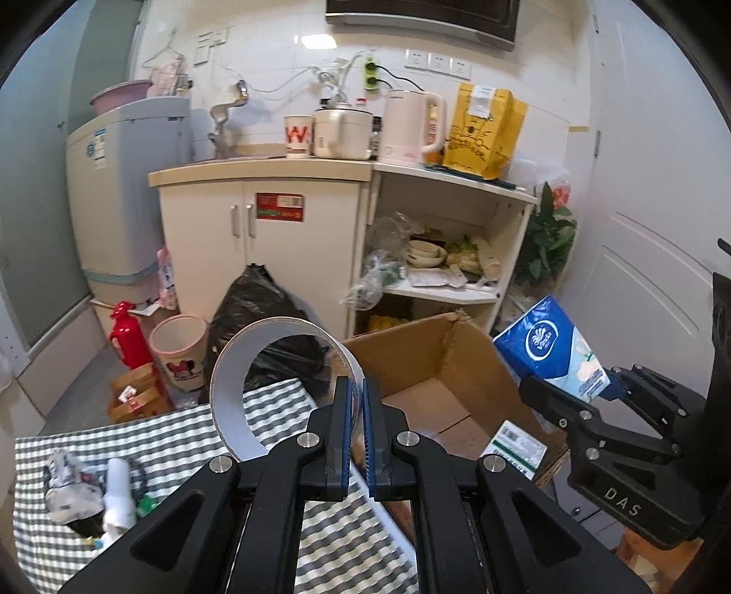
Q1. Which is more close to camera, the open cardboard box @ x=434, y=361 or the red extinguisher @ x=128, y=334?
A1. the open cardboard box

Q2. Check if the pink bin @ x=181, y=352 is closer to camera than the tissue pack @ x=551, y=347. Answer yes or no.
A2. no

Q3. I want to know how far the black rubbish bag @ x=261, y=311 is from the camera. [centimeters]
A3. 77 centimeters

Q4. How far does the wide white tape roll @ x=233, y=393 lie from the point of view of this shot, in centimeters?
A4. 14 centimeters

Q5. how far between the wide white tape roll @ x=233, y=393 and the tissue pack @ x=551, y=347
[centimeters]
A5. 19 centimeters

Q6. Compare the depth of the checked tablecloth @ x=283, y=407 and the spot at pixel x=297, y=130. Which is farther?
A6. the spot at pixel x=297, y=130

